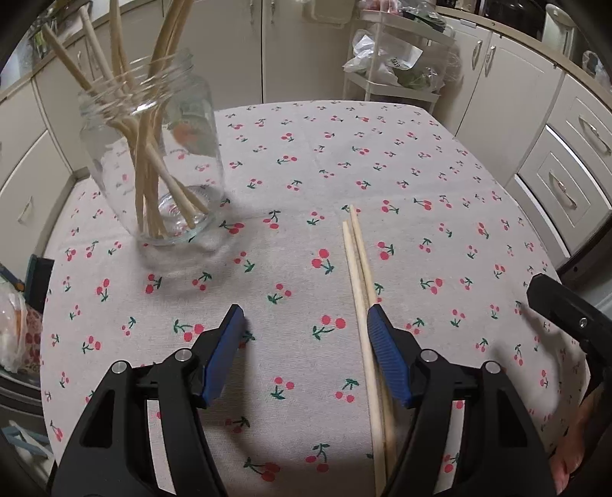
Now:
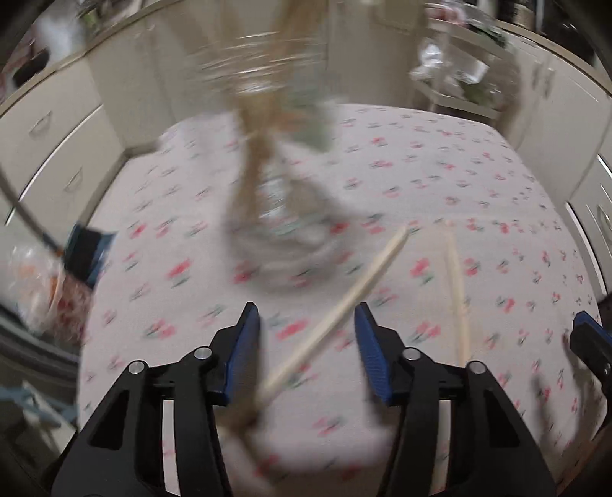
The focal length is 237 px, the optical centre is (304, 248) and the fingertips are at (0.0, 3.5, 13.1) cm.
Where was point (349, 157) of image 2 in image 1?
[253, 157]
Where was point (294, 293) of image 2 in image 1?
[195, 297]
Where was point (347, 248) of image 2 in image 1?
[243, 248]
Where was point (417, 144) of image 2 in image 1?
[330, 133]
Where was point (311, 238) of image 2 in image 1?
[209, 242]
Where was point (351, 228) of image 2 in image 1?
[248, 226]
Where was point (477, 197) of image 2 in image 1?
[395, 178]
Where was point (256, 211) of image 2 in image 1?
[161, 224]
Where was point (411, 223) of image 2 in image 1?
[313, 214]
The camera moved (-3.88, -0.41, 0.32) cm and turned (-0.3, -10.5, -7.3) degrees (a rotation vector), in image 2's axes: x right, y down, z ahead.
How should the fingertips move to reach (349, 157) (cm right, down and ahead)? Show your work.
Match in image 1: (253, 157)
Lens distortion: too large to triangulate
Depth ≈ 20.6 cm
Right of the camera ≈ 4.2 cm
Down from the camera ≈ -8.5 cm
From the fingertips = (right, down, depth) - fingertips = (4.2, -8.5, 20.6) - (0.0, 3.5, 13.1) = (4.2, -12.0, 7.5) cm
Is that point where the fingertips would close? no
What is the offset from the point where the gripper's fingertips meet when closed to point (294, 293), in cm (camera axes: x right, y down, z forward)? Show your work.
Match in image 1: (195, 297)
Lens distortion: too large to triangulate
Depth ≈ 13.5 cm
Right of the camera = (x - centre x) × depth / focal length = (294 - 304) × 13.5 / 237 = -0.6 cm
Down from the camera = (y - centre y) × depth / focal length = (293 - 248) × 13.5 / 237 = 2.6 cm
From the fingertips = (right, down, depth) - fingertips = (-0.6, 2.6, 13.5) - (0.0, 3.5, 13.1) = (-0.6, -0.9, 0.4) cm
Is that point where the fingertips would close? maybe
